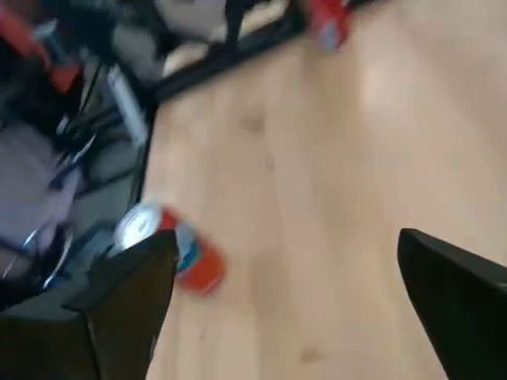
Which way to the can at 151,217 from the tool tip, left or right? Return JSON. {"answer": "left"}
